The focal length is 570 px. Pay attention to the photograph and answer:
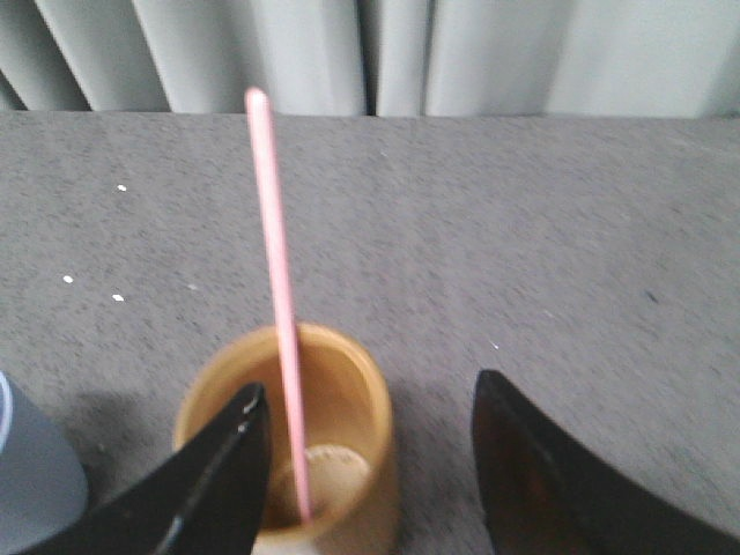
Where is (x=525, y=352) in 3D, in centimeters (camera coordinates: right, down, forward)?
(10.2, 5.6, 36.7)

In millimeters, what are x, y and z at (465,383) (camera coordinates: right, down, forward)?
(62, 74, 355)

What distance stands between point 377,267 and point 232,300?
0.348 feet

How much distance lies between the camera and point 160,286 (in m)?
0.42

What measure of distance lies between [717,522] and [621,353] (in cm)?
10.3

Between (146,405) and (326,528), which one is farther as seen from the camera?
(146,405)

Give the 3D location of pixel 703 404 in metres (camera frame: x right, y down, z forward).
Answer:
(0.199, 0.083, 0.339)

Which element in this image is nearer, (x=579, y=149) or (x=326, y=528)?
(x=326, y=528)

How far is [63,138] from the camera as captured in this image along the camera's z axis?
52.8cm

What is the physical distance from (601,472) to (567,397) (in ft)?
0.95

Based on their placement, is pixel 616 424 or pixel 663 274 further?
pixel 663 274

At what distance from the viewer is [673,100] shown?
491mm

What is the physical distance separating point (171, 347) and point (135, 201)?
0.495ft

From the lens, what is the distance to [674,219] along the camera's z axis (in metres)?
0.43

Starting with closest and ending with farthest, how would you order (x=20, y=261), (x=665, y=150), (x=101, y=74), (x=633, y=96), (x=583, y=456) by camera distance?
(x=583, y=456)
(x=20, y=261)
(x=665, y=150)
(x=633, y=96)
(x=101, y=74)

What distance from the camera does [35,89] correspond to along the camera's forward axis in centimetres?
55.1

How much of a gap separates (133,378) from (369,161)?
0.25m

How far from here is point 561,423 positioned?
336 mm

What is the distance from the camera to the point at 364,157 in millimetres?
489

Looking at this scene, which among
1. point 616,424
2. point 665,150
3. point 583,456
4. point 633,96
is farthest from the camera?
point 633,96

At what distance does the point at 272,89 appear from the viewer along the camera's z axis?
543 millimetres

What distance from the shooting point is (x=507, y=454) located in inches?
3.56

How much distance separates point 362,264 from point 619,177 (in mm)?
220
